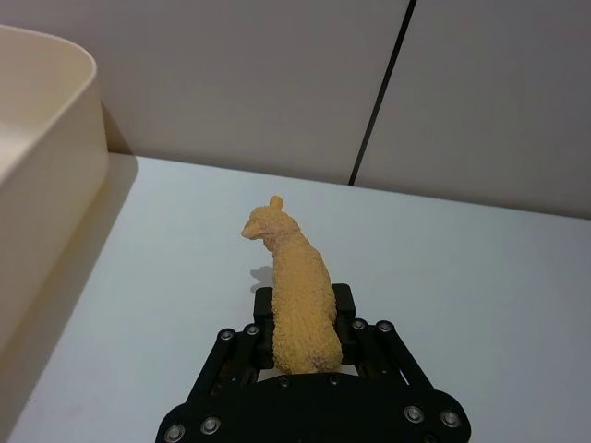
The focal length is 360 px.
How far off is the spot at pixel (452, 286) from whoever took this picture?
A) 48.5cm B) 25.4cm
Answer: B
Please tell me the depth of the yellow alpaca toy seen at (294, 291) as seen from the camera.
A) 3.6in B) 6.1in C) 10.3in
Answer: B
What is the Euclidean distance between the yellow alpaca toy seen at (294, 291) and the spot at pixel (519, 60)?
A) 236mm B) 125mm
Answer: A
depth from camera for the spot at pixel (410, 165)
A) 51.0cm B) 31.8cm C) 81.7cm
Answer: B
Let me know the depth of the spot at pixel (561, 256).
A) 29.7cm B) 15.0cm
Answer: A
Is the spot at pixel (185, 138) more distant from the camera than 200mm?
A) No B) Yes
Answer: B
